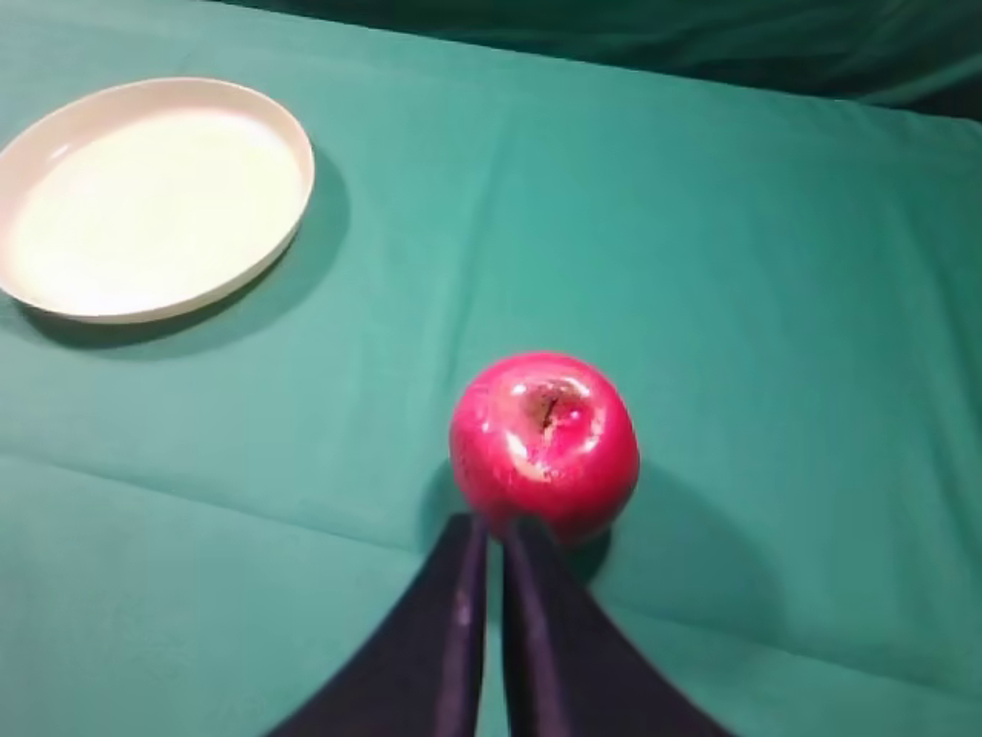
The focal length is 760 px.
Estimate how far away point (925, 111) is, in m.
0.510
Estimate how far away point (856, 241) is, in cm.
42.5
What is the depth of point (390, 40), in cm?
53.3
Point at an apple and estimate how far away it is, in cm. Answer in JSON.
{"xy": [543, 446], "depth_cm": 28.3}
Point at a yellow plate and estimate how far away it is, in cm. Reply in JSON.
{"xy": [146, 197], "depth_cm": 44.6}
